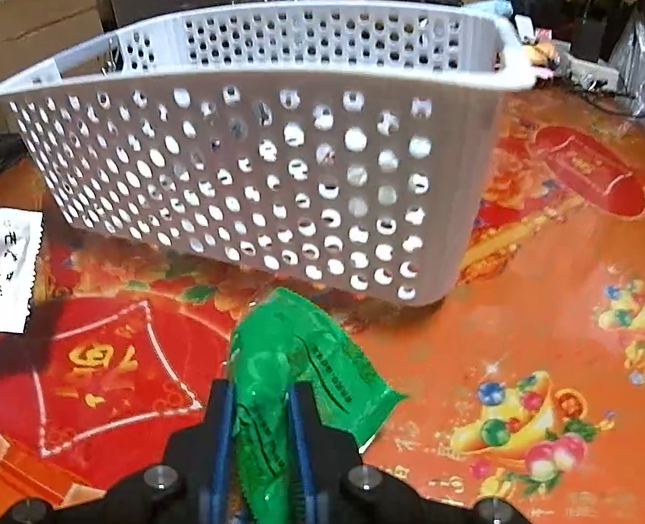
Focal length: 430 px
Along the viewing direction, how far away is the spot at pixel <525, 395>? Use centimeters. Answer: About 17.7 centimeters
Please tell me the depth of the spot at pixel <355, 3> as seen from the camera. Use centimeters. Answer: About 28.9 centimeters
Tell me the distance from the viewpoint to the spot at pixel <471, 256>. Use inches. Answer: About 9.9 inches
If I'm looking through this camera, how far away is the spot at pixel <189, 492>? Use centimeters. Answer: About 6.9 centimeters
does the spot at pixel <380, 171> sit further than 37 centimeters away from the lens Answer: No
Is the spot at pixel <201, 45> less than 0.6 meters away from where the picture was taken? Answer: Yes
